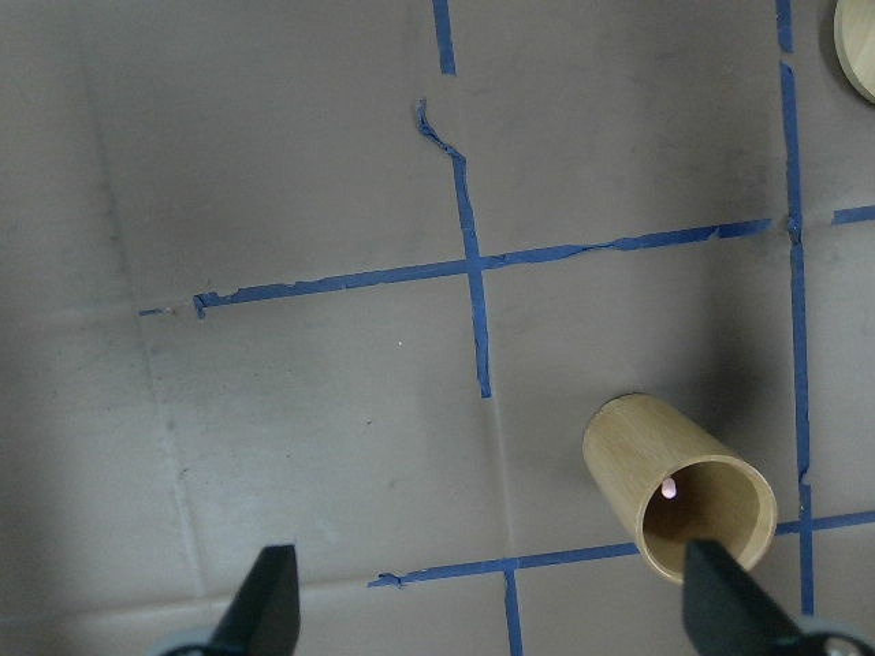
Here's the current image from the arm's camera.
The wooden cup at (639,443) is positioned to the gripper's right.
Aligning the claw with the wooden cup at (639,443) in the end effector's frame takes 113 mm right and 37 mm down.
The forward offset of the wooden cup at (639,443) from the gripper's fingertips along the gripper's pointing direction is 239 mm.
